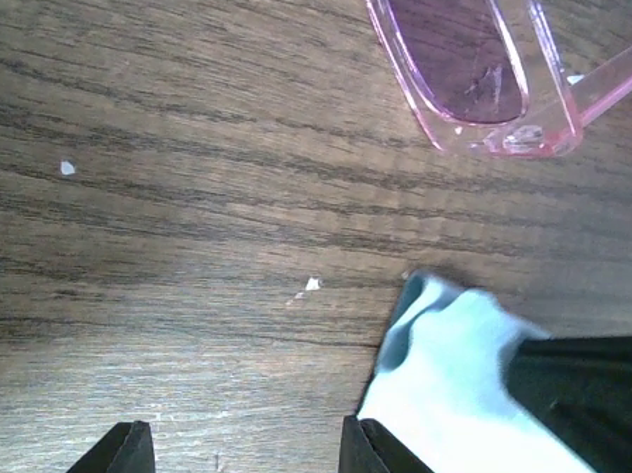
fingertips to the cloth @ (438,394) = 9.7 centimeters.
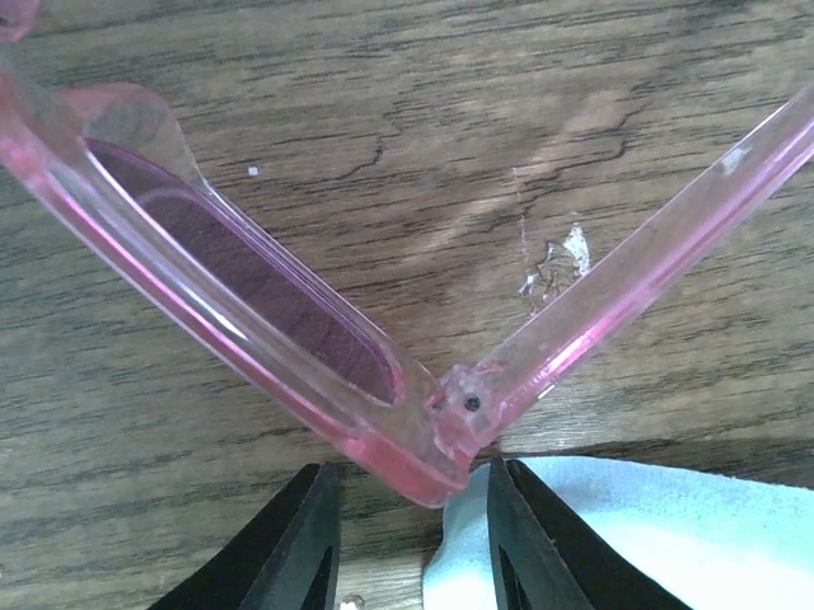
fingertips to the light-blue cloth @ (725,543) = 6.6 centimeters.
